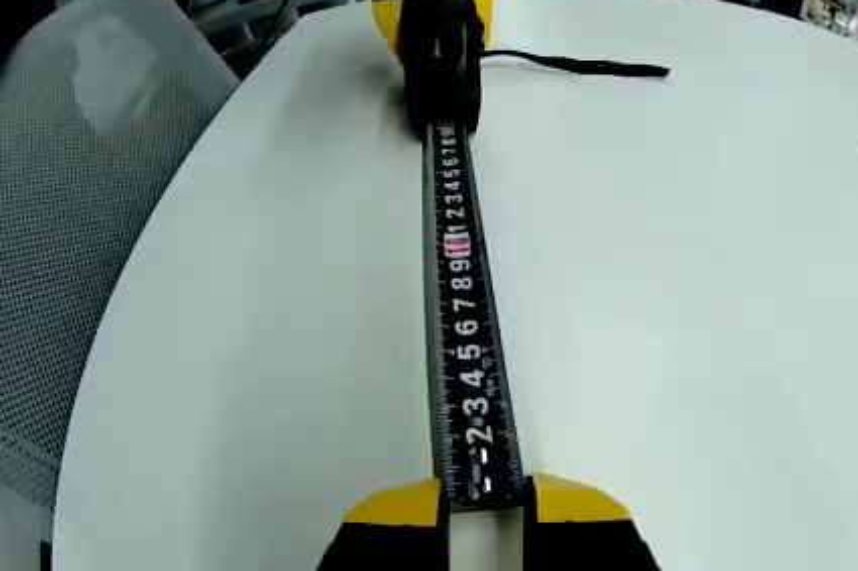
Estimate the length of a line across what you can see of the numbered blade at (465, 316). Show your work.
Actual size: about 2.4 cm
Edge pixels: (429, 323), (495, 312)
Apparent size = sqrt((495 - 429)^2 + (323 - 312)^2) = 67 px
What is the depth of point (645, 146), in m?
0.236
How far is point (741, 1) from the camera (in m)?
3.178
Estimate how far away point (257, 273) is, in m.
0.183
